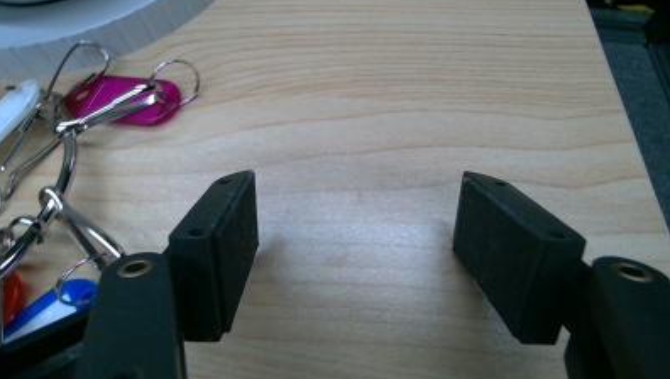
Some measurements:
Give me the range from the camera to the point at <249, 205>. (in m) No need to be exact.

approximately 0.09 metres

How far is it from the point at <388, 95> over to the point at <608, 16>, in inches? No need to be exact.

approximately 40 inches

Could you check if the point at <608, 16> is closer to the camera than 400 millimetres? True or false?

false

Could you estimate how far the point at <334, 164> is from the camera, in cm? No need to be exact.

approximately 12 centimetres

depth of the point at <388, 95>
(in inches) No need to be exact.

approximately 5 inches

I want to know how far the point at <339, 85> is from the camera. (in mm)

approximately 140 millimetres

